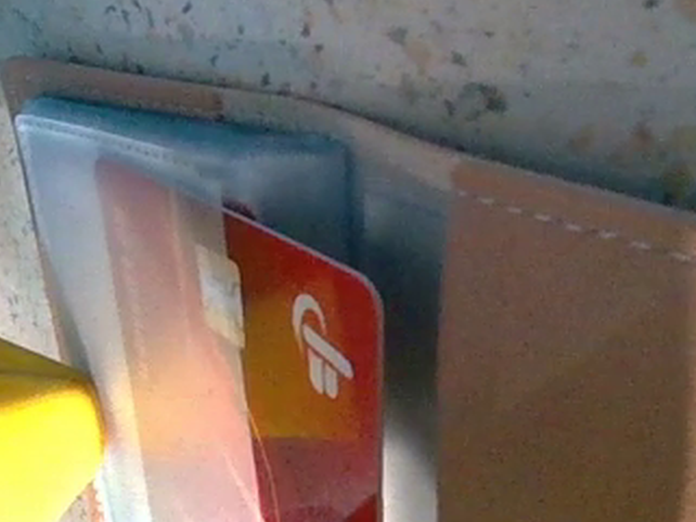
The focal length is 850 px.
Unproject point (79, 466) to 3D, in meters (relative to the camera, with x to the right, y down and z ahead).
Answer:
(-0.042, 0.032, 0.133)

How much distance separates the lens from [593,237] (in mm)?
69

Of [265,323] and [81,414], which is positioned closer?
[265,323]

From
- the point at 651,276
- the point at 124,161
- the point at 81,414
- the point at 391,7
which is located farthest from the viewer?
the point at 81,414

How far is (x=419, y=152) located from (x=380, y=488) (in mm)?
35

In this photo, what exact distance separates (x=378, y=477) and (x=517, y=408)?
18mm

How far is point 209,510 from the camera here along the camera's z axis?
4.71 inches

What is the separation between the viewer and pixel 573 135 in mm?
75

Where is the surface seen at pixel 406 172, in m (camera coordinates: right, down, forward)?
(0.006, -0.009, 0.088)

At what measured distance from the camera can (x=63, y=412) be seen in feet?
0.422

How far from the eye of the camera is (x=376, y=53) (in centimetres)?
8.9

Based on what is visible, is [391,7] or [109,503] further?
[109,503]

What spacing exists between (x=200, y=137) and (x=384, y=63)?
0.024 metres

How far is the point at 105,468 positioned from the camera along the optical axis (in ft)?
0.467

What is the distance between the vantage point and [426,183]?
0.086m

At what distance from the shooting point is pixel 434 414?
92 mm

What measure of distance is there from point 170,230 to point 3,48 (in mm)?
75

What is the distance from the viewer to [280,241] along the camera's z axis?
8.8 cm

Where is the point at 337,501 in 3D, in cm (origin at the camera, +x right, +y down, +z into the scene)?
(-0.1, 2.7, 9.4)

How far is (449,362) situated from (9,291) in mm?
143

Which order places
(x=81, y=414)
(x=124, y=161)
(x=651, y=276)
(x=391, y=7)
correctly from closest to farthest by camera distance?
1. (x=651, y=276)
2. (x=391, y=7)
3. (x=124, y=161)
4. (x=81, y=414)

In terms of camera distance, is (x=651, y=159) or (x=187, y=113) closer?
(x=651, y=159)

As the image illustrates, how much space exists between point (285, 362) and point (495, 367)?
2.6 cm
